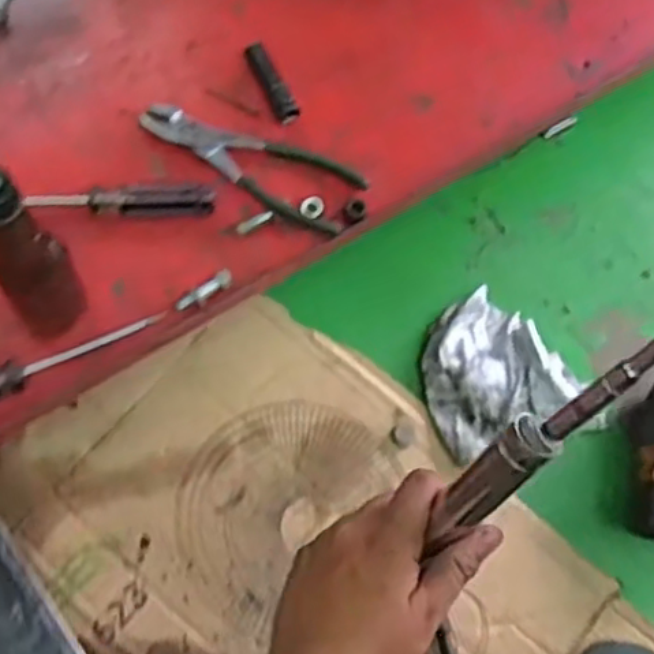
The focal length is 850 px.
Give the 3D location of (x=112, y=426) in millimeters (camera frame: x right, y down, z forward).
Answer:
(-201, 93, 775)

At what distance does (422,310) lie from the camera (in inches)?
33.91

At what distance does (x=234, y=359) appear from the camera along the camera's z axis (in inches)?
31.77

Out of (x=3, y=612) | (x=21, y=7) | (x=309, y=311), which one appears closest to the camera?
(x=3, y=612)

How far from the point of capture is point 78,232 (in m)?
0.67

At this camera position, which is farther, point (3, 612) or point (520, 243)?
point (520, 243)

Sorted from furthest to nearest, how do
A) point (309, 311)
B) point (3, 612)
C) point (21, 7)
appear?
point (309, 311) → point (21, 7) → point (3, 612)

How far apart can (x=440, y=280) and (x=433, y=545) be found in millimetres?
450

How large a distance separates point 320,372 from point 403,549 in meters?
0.37

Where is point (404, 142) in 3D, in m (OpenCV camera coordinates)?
(0.066, -0.159, 0.741)

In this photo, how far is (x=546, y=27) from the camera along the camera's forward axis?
79.5 centimetres

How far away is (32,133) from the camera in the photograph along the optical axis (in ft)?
2.35

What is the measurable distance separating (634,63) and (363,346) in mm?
358

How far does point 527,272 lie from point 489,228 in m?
0.06

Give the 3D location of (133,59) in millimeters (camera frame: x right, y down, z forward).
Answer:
(-175, -240, 754)

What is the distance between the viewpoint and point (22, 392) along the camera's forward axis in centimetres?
62.6

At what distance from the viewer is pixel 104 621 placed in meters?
0.72

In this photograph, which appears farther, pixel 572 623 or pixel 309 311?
pixel 309 311

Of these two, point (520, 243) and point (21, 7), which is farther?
point (520, 243)

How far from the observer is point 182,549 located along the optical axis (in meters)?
0.75

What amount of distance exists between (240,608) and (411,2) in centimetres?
56.5

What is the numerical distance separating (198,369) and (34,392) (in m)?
0.20

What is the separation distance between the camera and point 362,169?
0.72 m
